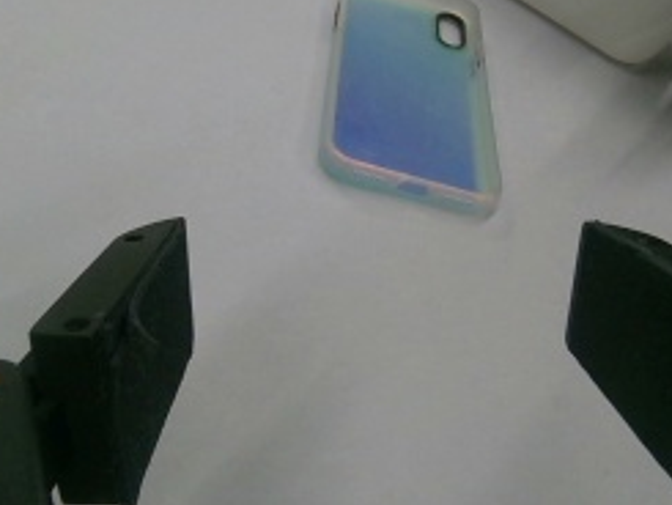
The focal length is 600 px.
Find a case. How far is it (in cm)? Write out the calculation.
Position in the image: (410, 91)
Opposite edges: (331, 83), (489, 101)
Span in pixels = √((489 − 331)² + (101 − 83)²) = 159 px
Physical span ≈ 7.7 cm
Distance from the camera = focal length × physical span / span in pixels = 600 × 7.7 / 159 = 29.1 cm
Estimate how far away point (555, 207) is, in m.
0.25
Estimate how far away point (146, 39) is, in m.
0.25
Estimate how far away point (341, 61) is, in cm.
27.4
